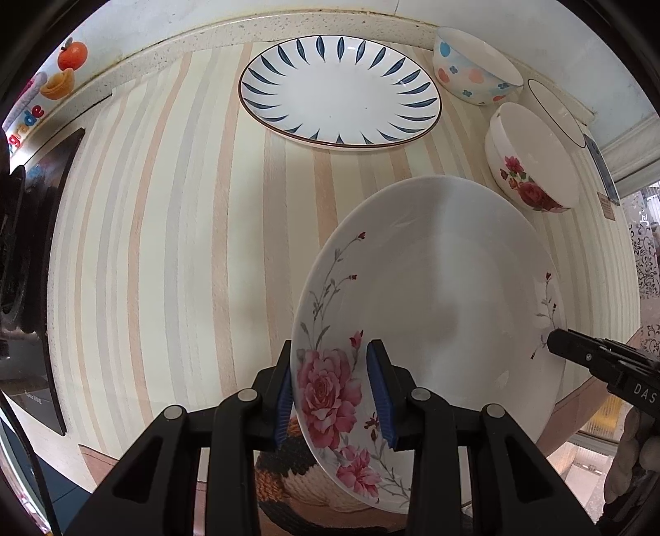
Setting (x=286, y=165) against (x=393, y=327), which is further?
(x=286, y=165)

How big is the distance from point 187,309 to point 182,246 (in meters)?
0.05

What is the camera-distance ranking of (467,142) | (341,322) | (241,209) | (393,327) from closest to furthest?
(341,322), (393,327), (241,209), (467,142)

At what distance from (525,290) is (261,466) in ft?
0.78

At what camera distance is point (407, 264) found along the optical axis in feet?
0.49

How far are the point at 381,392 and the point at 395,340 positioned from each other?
7.3 centimetres

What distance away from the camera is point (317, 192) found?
186mm

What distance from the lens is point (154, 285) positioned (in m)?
0.17

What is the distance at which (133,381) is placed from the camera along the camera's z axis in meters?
0.15

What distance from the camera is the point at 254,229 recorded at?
178mm

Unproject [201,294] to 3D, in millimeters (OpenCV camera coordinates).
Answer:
(-96, 10, 168)

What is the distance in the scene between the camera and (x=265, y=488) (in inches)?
5.75

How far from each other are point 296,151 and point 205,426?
0.655 feet

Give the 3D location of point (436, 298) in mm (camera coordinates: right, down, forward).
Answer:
(68, 12, 158)

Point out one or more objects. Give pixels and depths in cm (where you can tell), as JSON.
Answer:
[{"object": "blue-leaf plate", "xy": [338, 91], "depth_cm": 20.6}, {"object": "rose bowl", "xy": [532, 165], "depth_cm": 14.9}, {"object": "striped counter", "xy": [165, 248], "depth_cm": 17.0}, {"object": "dotted bowl", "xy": [474, 66]}]

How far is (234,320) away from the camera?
0.17 m

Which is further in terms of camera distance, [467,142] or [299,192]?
[467,142]

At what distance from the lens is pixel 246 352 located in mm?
165
